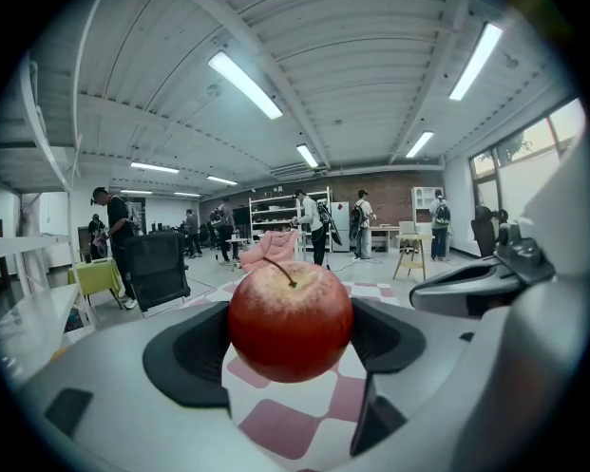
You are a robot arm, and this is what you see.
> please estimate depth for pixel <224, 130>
93.0 inches
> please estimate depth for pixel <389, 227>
158.2 inches
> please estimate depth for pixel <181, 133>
79.3 inches
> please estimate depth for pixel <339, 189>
189.8 inches
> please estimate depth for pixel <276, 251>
88.4 inches
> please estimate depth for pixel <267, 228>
218.2 inches
